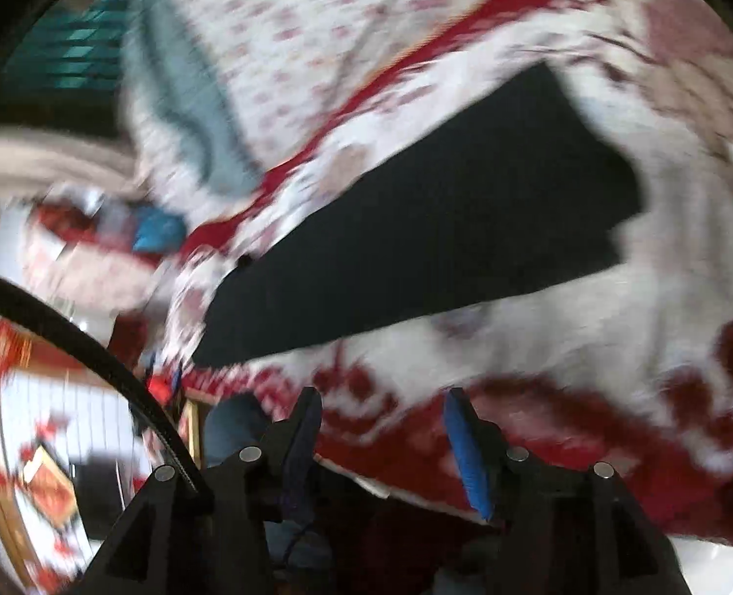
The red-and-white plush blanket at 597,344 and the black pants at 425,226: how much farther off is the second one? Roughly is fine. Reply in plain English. Something like 8 cm.
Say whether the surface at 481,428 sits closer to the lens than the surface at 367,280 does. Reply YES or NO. YES
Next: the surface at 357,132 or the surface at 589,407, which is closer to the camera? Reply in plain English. The surface at 589,407, I think.
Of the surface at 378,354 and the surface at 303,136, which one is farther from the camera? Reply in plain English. The surface at 303,136, by depth.
